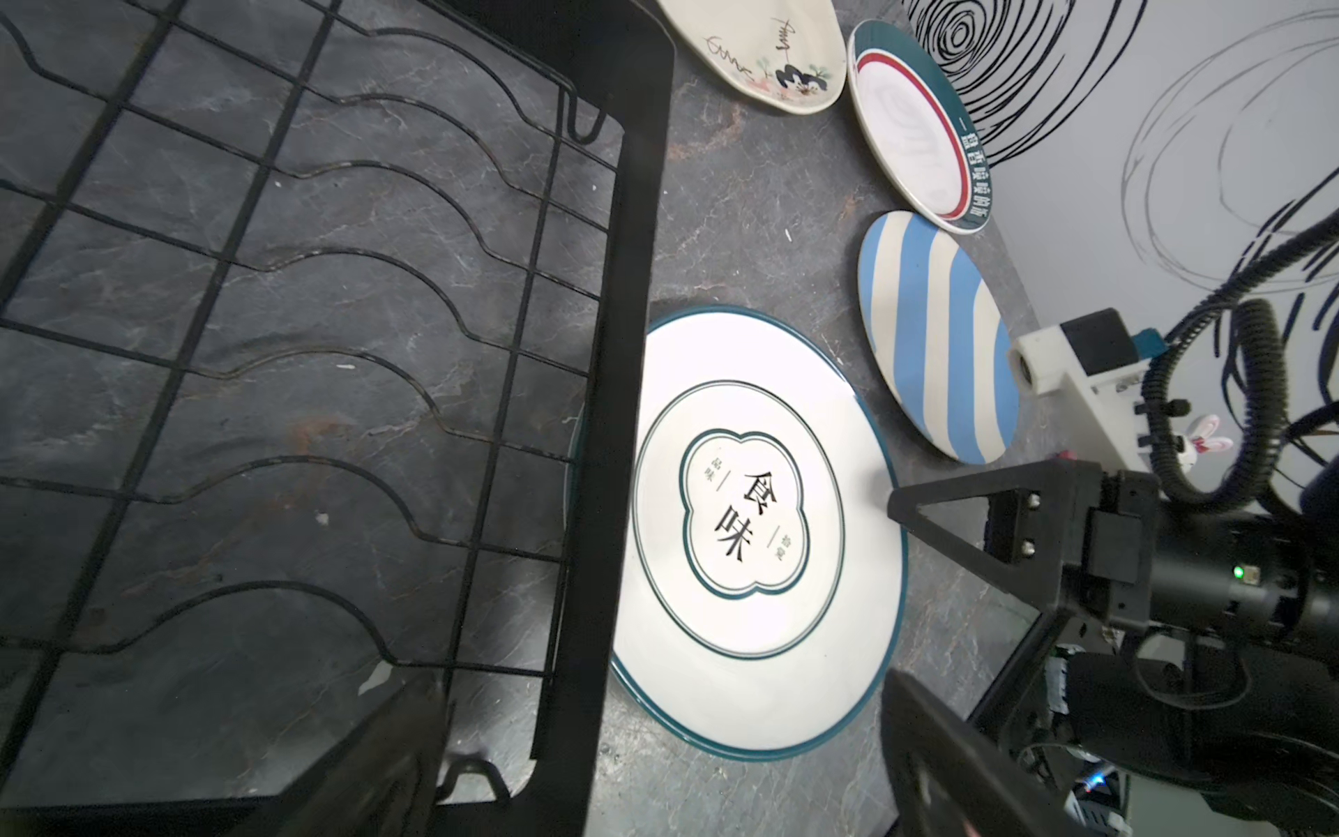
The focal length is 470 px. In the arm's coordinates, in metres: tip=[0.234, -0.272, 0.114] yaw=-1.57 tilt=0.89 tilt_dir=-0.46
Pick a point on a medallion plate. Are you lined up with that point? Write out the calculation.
Medallion plate: pixel (753, 522)
Spot straight below the gripper: (589, 667)
Error right in the picture ≈ 0.113 m
Error up in the picture ≈ 0.049 m
Picture right, in the arm's axes = (cos(yaw), sin(yaw)) = (cos(-1.57), sin(-1.57)) = (0.001, -1.000)
Picture up, in the arm's axes = (-sin(yaw), cos(yaw)) = (1.000, 0.001)
Move = error right × picture right + error up × picture up = 0.113 × (0.001, -1.000) + 0.049 × (1.000, 0.001) = (0.049, -0.113) m
New position = tip + move = (0.234, -0.272) + (0.049, -0.113) = (0.283, -0.385) m
Distance to move = √(0.049² + (-0.113)²) = 0.123 m
Lined up (within 0.02 m)? 0.123 ≥ 0.02, so no
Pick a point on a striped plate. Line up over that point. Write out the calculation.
Striped plate: pixel (935, 333)
Spot straight below the gripper: (589, 667)
Error right in the picture ≈ 0.313 m
Error up in the picture ≈ 0.202 m
Picture right, in the arm's axes = (cos(yaw), sin(yaw)) = (cos(-1.57), sin(-1.57)) = (0.001, -1.000)
Picture up, in the arm's axes = (-sin(yaw), cos(yaw)) = (1.000, 0.001)
Move = error right × picture right + error up × picture up = 0.313 × (0.001, -1.000) + 0.202 × (1.000, 0.001) = (0.202, -0.313) m
New position = tip + move = (0.234, -0.272) + (0.202, -0.313) = (0.436, -0.585) m
Distance to move = √(0.202² + (-0.313)²) = 0.373 m
Lined up before the move (within 0.02 m)? 0.373 ≥ 0.02, so no
